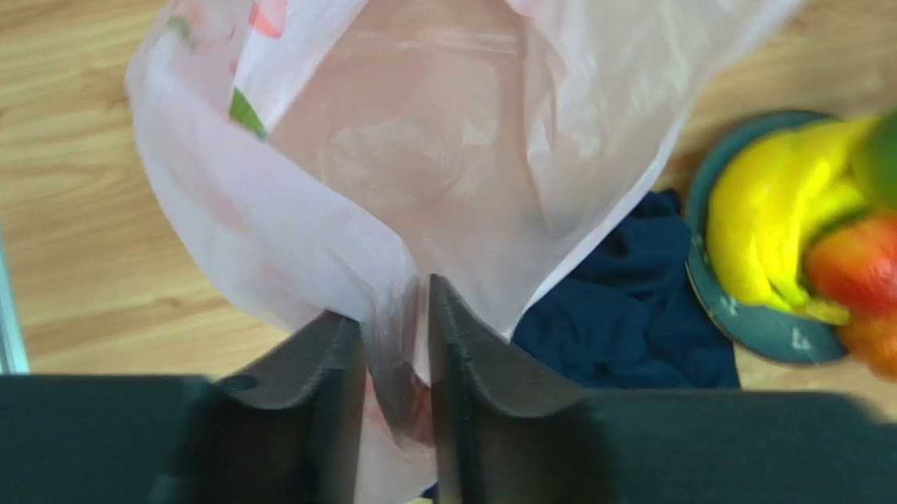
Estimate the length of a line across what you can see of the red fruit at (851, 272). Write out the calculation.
Real size ≈ 6.1 cm
Opposite edges: (851, 224), (851, 312)
Size in the image = 312 − 224 = 88 px
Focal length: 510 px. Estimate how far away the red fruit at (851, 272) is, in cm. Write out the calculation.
Depth = focal length × real size ÷ size in the image = 510 × 6.1 ÷ 88 = 35.4 cm
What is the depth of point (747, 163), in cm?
38.7
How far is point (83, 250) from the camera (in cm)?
38.8
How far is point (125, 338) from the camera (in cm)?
38.6
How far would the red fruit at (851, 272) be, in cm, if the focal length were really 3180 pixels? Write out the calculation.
Depth = focal length × real size ÷ size in the image = 3180 × 6.1 ÷ 88 = 220.4 cm
